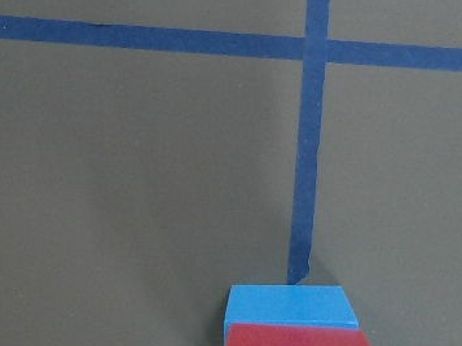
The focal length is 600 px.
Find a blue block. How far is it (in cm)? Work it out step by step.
Location: (316, 301)
Edges: (226, 313), (348, 302)
Apparent span = sqrt((348 - 226)^2 + (313 - 302)^2) = 122 px
Physical span ≈ 5.1 cm
Depth = focal length * physical span / apparent span = 600 * 5.1 / 122 = 25.1 cm
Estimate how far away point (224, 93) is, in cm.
26.5
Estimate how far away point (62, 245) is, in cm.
26.7
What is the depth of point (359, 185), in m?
0.268
